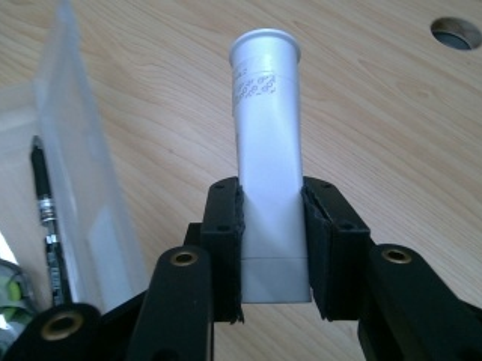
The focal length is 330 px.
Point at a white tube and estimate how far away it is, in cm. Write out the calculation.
Pixel: (279, 223)
Opposite edges: (263, 29), (275, 301)
Apparent size = √((275 - 263)² + (301 - 29)²) = 272 px
Actual size ≈ 7.8 cm
Distance = focal length · actual size / apparent size = 330 · 7.8 / 272 = 9.5 cm
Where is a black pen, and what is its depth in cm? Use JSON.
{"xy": [57, 271], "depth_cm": 19.2}
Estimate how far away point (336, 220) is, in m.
0.07
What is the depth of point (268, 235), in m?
0.09
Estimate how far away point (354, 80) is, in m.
0.28
